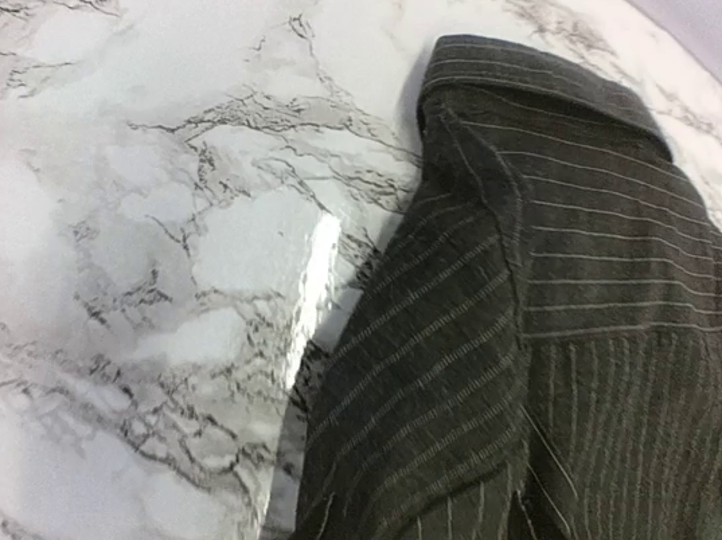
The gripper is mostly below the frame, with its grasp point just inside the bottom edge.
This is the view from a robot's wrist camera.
the fabric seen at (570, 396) offset left or right of the gripper: 2.5 inches right
gripper advance to level with the fabric: 3.5 inches
